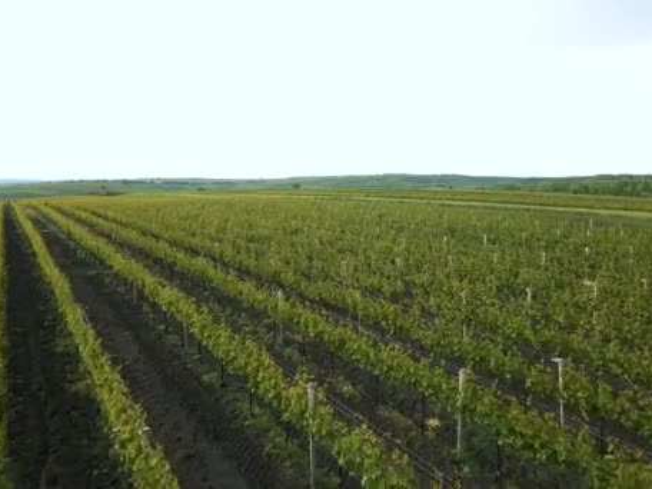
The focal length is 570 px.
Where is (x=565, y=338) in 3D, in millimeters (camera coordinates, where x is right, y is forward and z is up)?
(6070, 14150, -2376)

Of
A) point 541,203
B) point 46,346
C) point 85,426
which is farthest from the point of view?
point 541,203

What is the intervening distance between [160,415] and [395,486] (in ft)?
21.6

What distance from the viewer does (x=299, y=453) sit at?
11.0 meters

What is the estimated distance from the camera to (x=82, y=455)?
11303 mm

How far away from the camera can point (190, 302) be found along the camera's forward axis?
1962 centimetres

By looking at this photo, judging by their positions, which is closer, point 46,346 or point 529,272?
point 46,346

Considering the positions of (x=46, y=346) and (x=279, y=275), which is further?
(x=279, y=275)

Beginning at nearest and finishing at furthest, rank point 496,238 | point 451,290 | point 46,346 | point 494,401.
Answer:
point 494,401 < point 46,346 < point 451,290 < point 496,238

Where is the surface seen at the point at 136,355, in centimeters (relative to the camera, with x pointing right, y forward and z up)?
(-544, 1683, -319)

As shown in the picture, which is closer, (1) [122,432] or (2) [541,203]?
(1) [122,432]

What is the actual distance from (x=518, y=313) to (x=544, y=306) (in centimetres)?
231

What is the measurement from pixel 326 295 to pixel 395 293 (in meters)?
3.19

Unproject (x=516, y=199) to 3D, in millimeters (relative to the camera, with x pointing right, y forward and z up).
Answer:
(23232, 68282, 5476)

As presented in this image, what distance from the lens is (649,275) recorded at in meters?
23.1

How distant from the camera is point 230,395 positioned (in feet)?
45.1

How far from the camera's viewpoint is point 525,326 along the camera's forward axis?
15.7 metres

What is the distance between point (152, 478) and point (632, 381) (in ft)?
34.6

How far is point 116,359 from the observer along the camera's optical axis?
16496 mm

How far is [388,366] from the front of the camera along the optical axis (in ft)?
42.2

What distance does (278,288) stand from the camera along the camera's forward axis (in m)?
24.7

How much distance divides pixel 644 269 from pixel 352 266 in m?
12.6

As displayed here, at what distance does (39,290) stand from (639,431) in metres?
23.4
